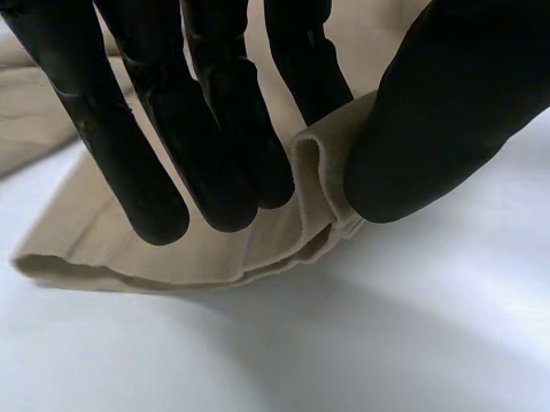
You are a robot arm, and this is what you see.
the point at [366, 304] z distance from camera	19.2 centimetres
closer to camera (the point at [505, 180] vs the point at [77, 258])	the point at [505, 180]
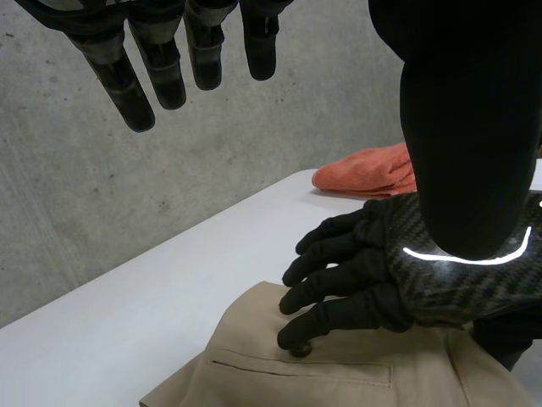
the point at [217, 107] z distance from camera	79.1 centimetres
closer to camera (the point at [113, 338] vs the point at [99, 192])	the point at [113, 338]
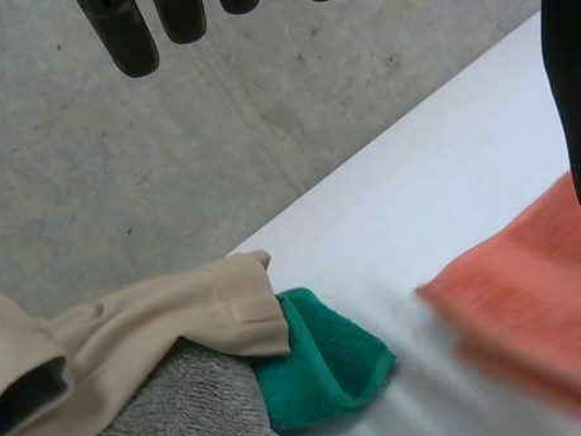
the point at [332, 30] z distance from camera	66.8 centimetres
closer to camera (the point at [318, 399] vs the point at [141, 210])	the point at [318, 399]
